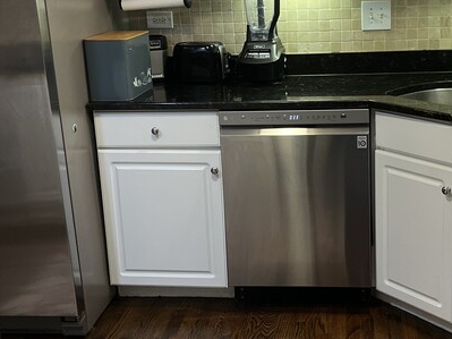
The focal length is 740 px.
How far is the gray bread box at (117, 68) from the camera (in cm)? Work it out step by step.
Opposite edges: (117, 31), (117, 103)
Physical size ≈ 29.2 cm
Size in the image = 103 - 31 = 72 px
Depth = focal length × physical size / size in the image = 740 × 29.2 / 72 = 300.1 cm
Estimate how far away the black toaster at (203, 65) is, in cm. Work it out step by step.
Opposite edges: (171, 63), (228, 63)
Physical size ≈ 25.5 cm
Size in the image = 228 - 171 = 57 px
Depth = focal length × physical size / size in the image = 740 × 25.5 / 57 = 331.1 cm
